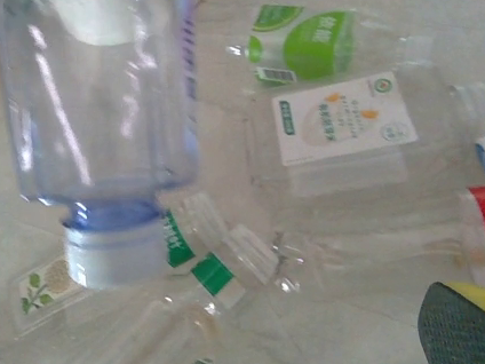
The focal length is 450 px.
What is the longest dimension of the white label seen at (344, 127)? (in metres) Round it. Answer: 0.09 metres
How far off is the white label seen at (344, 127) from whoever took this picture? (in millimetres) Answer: 306 millimetres
